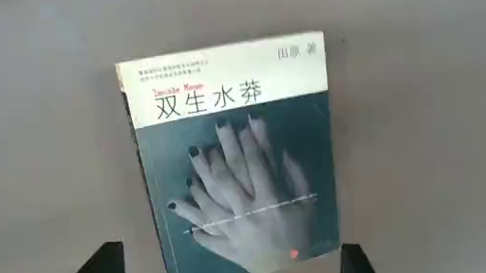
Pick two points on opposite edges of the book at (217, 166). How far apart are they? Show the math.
Physical size ~ 16.3 cm
Opposite edges: (146, 184), (330, 138)
Size in pixels = sqrt((330 - 146)**2 + (184 - 138)**2) = 190 px
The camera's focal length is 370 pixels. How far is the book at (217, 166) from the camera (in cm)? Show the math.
Distance from the camera = focal length * physical size / size in pixels = 370 * 16.3 / 190 = 31.7 cm
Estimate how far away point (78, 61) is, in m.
0.295
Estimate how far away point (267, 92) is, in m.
0.304
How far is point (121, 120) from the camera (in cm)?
31.3
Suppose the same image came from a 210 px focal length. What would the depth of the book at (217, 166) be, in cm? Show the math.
Distance from the camera = focal length * physical size / size in pixels = 210 * 16.3 / 190 = 18.0 cm
